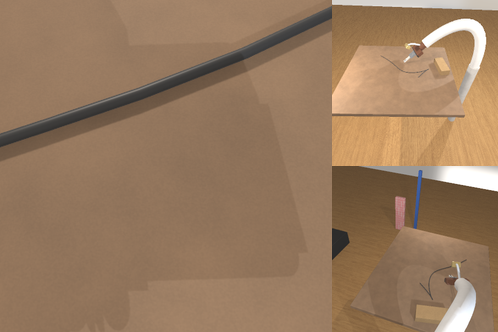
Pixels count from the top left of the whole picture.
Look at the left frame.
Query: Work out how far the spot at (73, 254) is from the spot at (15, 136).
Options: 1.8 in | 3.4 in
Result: 1.8 in
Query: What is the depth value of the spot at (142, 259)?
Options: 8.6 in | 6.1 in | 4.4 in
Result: 6.1 in
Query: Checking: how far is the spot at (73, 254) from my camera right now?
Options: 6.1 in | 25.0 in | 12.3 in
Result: 6.1 in
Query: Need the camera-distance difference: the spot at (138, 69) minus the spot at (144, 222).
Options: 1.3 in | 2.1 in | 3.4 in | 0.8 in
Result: 1.3 in
